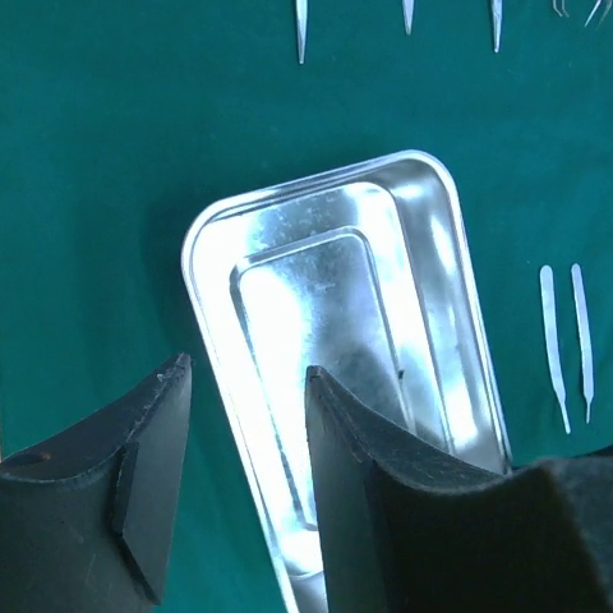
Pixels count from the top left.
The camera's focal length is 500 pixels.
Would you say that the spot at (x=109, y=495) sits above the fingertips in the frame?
No.
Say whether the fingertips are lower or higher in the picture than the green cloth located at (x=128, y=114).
Lower.
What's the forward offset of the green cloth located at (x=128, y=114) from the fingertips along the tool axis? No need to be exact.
15 centimetres.
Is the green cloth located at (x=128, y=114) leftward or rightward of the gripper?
Left.
